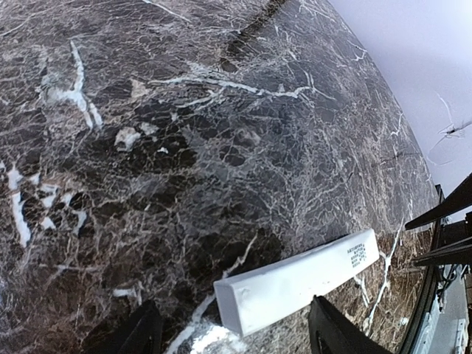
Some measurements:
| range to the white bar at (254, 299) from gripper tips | 2.6 centimeters |
